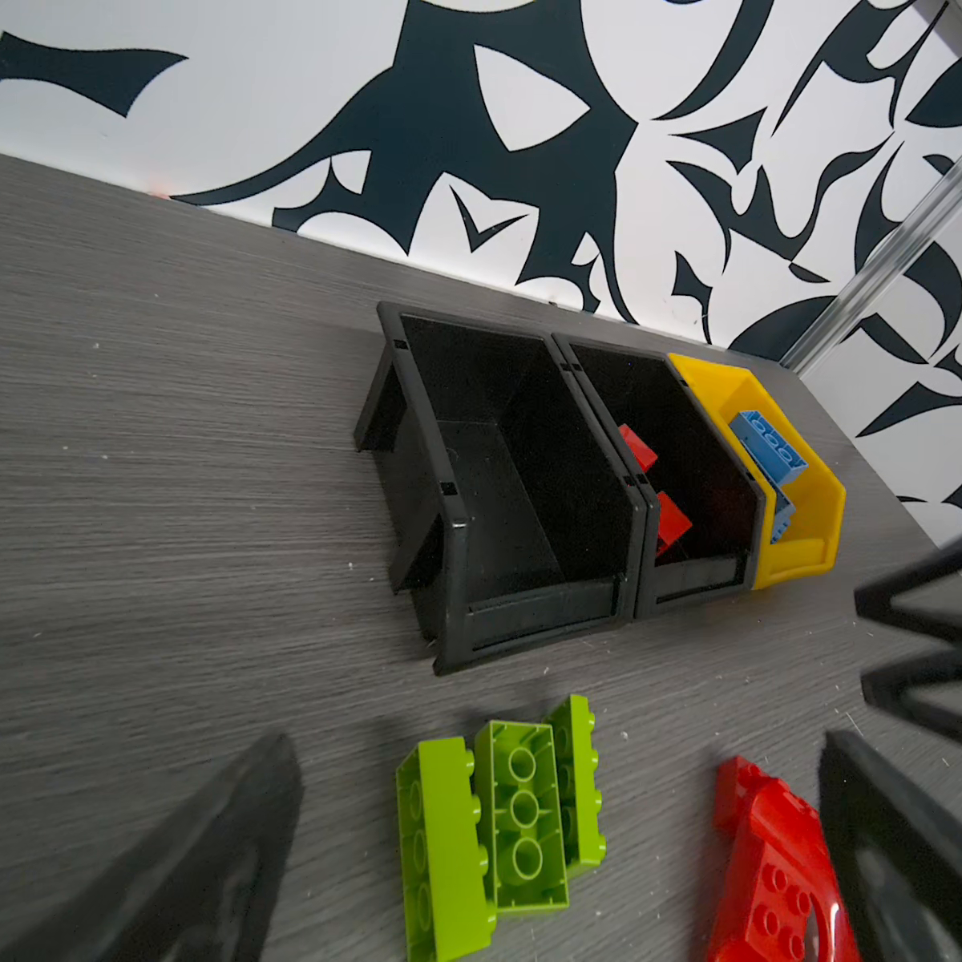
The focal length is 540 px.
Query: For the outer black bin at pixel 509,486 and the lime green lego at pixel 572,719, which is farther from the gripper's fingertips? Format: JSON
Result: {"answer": "outer black bin"}
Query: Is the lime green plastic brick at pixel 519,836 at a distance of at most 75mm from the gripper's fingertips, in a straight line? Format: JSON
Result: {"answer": false}
